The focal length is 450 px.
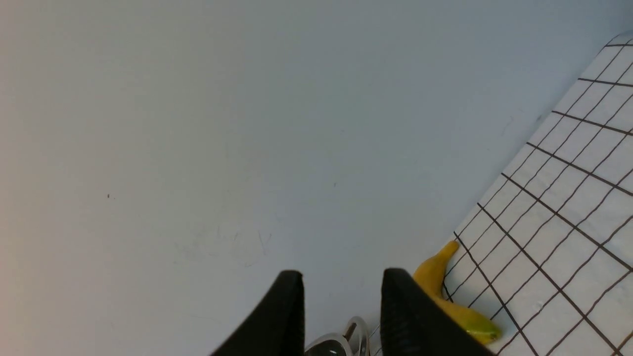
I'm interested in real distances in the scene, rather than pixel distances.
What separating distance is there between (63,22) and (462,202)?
528 millimetres

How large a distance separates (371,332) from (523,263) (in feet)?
0.898

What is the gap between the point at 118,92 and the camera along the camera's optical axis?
0.543 meters

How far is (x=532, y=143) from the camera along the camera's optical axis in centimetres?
54.7

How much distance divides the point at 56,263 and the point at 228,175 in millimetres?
264

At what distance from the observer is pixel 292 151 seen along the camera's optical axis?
569mm

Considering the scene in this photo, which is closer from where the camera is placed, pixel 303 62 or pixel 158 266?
pixel 303 62

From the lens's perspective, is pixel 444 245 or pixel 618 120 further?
pixel 444 245

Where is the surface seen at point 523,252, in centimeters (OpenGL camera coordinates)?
(19.3, -6.5, -43.9)

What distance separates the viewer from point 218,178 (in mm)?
577

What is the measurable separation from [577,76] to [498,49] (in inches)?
4.11

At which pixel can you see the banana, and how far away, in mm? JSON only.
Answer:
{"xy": [470, 320], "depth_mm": 407}

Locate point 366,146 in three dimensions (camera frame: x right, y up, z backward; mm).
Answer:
(51, 50, -569)

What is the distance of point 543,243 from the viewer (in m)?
0.421

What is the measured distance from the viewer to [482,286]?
467mm

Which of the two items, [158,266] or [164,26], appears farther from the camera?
[158,266]

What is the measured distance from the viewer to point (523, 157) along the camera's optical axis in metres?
0.546

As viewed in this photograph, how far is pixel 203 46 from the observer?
0.531 meters
